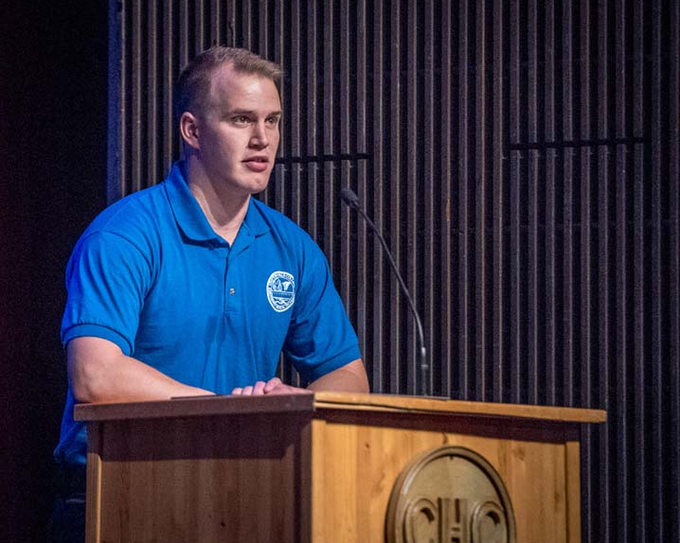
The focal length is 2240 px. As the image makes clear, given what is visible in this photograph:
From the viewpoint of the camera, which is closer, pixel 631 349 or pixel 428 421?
pixel 428 421

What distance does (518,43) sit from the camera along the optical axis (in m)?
8.05

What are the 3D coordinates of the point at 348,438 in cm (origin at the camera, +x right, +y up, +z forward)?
(2, -32, 434)

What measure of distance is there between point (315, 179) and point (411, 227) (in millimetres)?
494

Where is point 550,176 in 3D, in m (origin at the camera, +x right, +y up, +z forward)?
(0.75, 0.34, 7.94)

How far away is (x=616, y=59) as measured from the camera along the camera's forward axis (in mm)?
7859

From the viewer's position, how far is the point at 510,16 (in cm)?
814

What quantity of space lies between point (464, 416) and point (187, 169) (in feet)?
7.24

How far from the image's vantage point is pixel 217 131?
682 cm

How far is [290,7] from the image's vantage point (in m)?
8.63

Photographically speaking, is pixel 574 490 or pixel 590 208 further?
pixel 590 208

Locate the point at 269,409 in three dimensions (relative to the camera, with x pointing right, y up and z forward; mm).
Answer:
(-135, -263, 4273)

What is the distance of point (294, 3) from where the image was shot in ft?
28.1

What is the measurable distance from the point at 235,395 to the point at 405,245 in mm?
3831

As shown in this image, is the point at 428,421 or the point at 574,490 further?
the point at 574,490

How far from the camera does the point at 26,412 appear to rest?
8477 mm

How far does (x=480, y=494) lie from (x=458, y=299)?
3.13 m

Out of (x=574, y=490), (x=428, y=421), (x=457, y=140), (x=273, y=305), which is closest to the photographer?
(x=428, y=421)

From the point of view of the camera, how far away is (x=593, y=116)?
7.91m

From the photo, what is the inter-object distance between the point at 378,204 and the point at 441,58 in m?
0.59

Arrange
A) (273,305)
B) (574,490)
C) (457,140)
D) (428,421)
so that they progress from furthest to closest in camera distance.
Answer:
1. (457,140)
2. (273,305)
3. (574,490)
4. (428,421)

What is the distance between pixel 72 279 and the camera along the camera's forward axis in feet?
20.0

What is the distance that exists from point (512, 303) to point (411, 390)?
552 millimetres
